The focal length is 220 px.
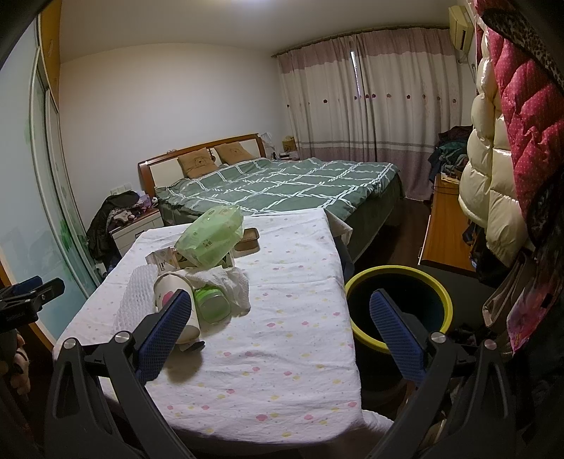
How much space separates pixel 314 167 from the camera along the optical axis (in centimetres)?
225.9

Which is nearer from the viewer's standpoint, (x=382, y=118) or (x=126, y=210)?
(x=126, y=210)

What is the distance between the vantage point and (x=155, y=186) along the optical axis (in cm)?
222.8

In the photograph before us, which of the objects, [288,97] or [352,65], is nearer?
[352,65]

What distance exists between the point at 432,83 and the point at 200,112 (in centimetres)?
318.7

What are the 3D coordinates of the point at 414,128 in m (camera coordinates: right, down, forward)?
(1.819, -1.378, 2.264)

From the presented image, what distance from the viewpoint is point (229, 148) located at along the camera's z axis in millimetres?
2822

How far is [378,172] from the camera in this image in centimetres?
174.5

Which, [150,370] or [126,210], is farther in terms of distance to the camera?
[126,210]

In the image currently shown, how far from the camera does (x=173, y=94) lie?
2170 mm

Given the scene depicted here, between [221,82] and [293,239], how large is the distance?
10.407ft

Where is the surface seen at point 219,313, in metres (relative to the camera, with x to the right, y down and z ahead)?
(-0.098, 0.133, 0.324)

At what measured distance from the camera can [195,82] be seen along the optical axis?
232.5 cm

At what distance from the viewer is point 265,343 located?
0.28 metres

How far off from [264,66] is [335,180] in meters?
2.94

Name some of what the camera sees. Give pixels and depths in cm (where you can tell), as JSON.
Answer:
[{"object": "green container", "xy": [211, 303], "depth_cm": 31.8}, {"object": "cup", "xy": [165, 286], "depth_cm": 27.5}, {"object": "yellow-rimmed dark bin", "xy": [401, 304]}, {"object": "wooden desk", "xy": [446, 230], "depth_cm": 78.1}, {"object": "green bag", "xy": [211, 242], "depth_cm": 37.4}]

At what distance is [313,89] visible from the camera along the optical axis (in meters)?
2.95

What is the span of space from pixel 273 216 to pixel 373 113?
112.87 inches
